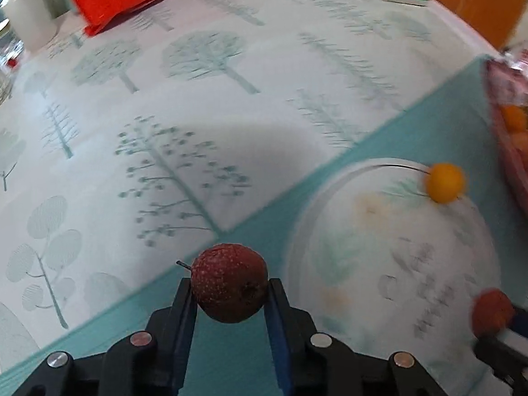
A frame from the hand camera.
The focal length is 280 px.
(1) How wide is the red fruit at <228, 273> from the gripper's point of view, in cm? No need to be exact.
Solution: 3 cm
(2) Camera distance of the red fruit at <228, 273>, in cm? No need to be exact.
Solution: 10 cm
